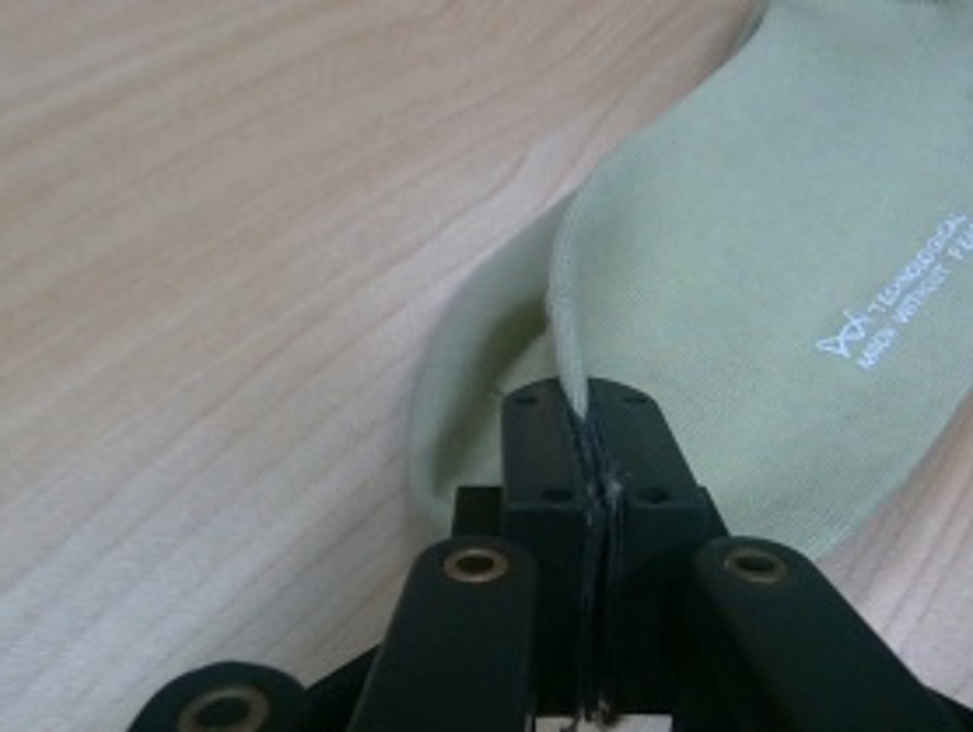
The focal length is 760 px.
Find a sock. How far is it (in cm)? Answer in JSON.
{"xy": [775, 267], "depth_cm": 14.2}
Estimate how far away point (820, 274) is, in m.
0.141
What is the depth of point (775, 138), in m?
0.158
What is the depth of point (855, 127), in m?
0.162
